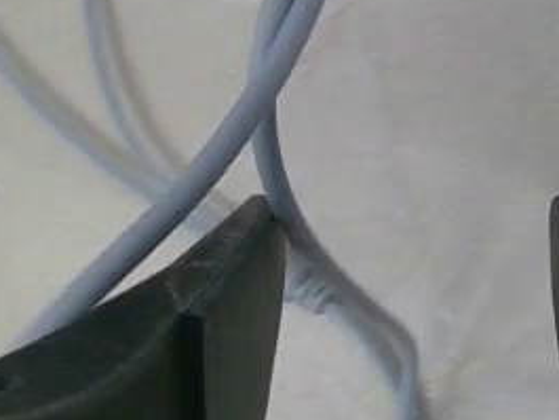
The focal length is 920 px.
The estimated depth of the spot at [403, 404] from the camera is 0.24 meters.
In camera coordinates, the spot at [532, 36] has a depth of 0.21 meters.
The spot at [199, 17] sits 0.26 meters from the camera.
The distance between the camera and the spot at [321, 199] comes out to 0.25 meters.
Of the spot at [26, 241] and the spot at [283, 353], the lower depth value goes to the spot at [283, 353].
The depth at the spot at [414, 285] is 0.23 meters.
Taking depth into account, the spot at [403, 404] and the spot at [283, 353] are 0.04 meters apart.
